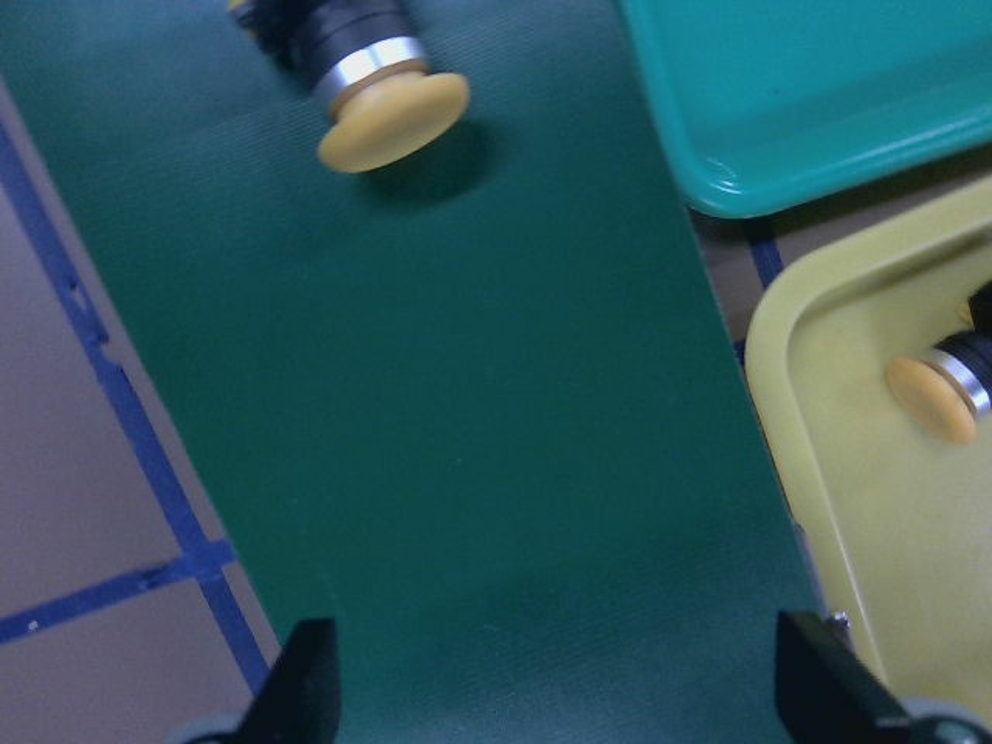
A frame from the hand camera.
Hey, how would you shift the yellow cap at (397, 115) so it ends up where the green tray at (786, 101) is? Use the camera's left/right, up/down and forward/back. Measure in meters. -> 0.122 m right, 0.033 m up, 0.079 m forward
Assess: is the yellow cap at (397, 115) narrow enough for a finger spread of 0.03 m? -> yes
